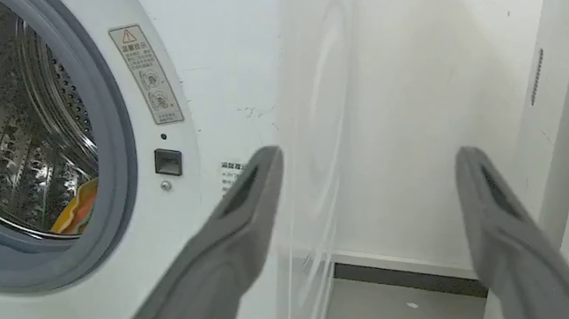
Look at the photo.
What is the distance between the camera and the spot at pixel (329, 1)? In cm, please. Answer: About 49.5 centimeters.
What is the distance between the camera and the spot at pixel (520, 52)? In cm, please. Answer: About 73.3 centimeters.
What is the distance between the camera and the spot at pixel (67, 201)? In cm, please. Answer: About 70.3 centimeters.
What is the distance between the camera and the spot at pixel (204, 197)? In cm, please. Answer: About 36.7 centimeters.
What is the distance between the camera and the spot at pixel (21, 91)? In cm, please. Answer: About 66.8 centimeters.
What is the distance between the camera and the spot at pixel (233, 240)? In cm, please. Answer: About 8.6 centimeters.
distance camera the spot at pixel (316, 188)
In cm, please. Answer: About 55.3 centimeters.
